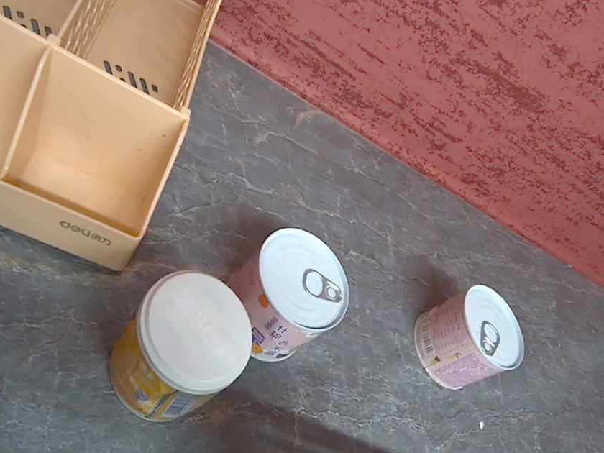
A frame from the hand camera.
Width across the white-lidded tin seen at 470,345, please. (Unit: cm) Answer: 9.7
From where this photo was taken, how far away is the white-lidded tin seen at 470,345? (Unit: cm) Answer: 41.5
